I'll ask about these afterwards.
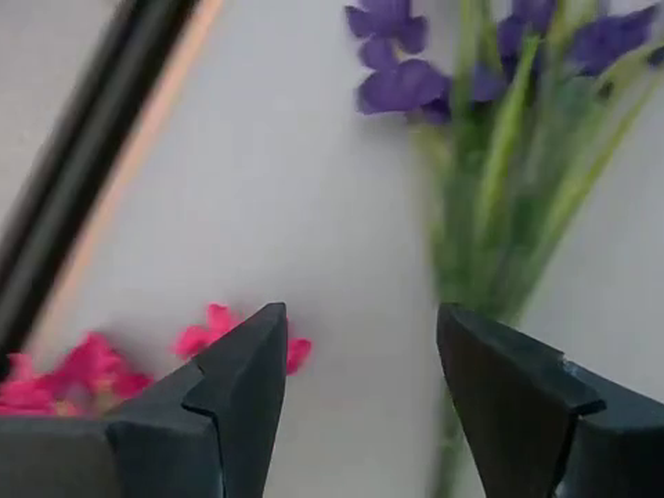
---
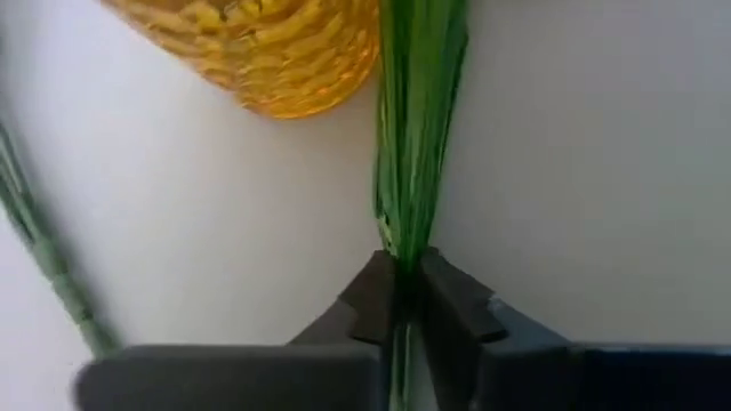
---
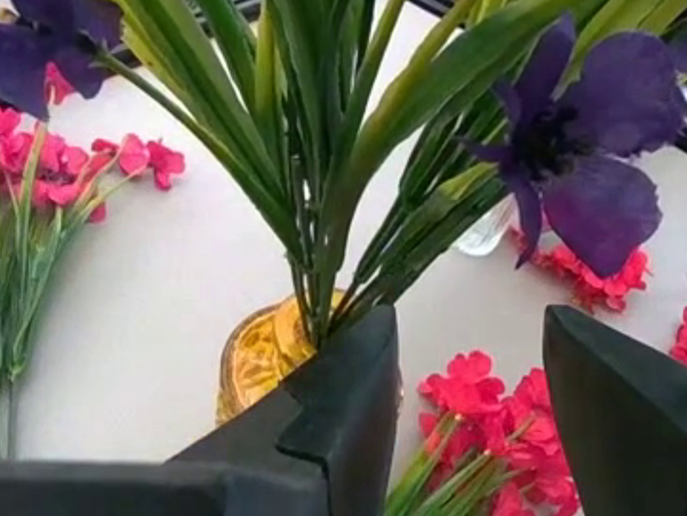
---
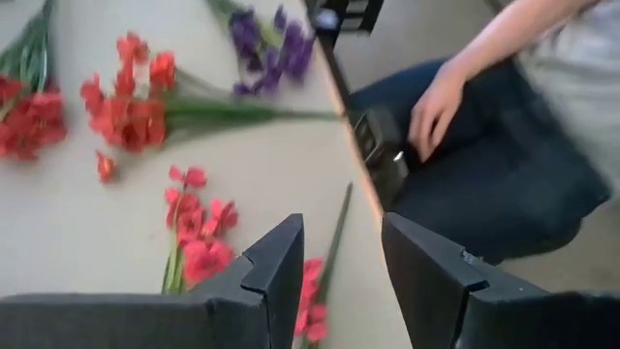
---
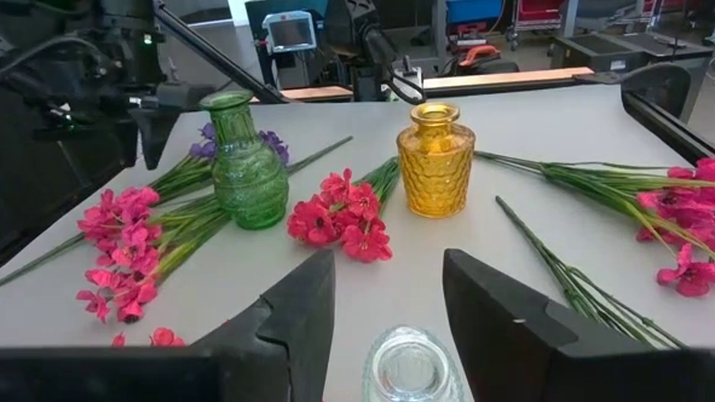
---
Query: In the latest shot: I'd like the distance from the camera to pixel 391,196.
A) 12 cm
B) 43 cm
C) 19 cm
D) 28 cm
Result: B
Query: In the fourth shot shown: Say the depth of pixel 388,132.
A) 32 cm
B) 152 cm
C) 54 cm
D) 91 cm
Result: A
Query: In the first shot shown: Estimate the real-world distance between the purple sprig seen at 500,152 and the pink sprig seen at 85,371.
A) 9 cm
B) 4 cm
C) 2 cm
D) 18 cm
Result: D
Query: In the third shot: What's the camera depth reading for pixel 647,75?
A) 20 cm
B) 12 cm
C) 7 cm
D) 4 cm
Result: C
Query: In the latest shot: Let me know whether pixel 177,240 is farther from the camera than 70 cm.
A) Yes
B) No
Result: B
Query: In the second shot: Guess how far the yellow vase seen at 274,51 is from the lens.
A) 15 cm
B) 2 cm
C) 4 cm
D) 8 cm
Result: D
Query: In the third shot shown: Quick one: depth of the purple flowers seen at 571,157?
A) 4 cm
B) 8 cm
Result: B
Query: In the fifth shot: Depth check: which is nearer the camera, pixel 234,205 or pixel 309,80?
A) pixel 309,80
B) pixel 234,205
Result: B
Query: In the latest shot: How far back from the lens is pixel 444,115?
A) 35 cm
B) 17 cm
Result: A
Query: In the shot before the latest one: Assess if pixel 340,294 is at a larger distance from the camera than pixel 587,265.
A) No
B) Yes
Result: A
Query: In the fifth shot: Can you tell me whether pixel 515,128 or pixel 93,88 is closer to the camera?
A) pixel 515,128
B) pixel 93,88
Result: B
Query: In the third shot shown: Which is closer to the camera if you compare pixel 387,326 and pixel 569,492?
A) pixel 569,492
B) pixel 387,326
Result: B
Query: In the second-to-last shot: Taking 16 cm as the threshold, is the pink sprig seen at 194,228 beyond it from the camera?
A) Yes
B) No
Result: A
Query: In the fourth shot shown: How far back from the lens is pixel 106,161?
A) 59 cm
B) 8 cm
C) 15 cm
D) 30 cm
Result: D
